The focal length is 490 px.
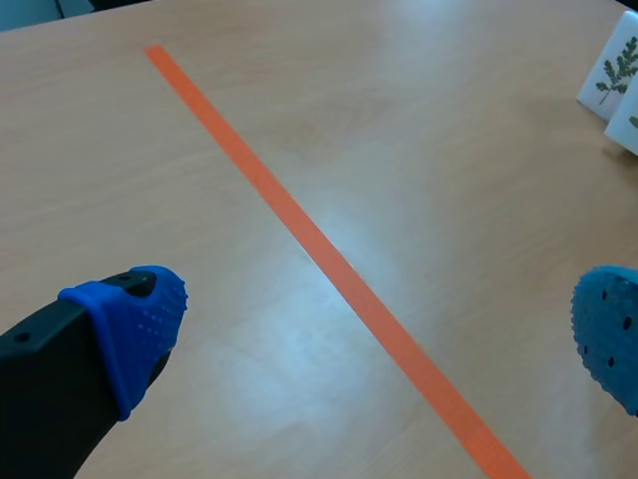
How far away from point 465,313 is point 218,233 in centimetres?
17.8

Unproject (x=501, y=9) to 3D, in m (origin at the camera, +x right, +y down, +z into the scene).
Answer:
(0.209, -0.264, 0.563)

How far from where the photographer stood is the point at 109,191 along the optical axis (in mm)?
371

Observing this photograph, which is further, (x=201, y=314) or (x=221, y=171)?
(x=221, y=171)

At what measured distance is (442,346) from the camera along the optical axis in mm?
303

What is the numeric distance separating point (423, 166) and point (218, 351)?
22.0cm

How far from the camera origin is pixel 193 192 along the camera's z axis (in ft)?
1.227

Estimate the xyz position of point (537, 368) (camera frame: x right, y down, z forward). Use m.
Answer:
(0.136, 0.080, 0.295)

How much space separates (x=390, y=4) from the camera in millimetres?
558

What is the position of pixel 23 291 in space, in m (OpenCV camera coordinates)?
(-0.188, 0.033, 0.316)

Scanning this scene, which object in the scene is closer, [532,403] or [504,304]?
[532,403]

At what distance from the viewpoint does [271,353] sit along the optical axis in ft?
0.971

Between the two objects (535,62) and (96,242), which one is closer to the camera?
(96,242)

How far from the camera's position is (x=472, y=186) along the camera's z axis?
0.389 m

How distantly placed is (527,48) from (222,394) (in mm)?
465

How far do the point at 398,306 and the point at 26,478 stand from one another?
0.877 ft

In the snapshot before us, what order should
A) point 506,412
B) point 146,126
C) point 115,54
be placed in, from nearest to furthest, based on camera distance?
point 506,412, point 146,126, point 115,54

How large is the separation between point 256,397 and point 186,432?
42mm

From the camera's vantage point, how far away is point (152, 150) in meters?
0.400

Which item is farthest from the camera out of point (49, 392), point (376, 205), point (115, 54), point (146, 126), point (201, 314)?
point (115, 54)

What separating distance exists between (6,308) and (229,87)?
257 mm

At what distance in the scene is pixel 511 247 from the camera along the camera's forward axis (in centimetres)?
35.3

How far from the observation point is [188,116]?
0.427 m
